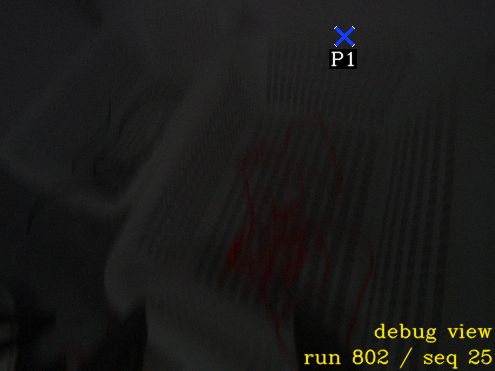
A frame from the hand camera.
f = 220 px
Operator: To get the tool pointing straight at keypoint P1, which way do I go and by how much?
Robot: You'd go 14.8 cm right and 12.0 cm up.
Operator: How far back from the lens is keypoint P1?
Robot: 25.5 cm or so.
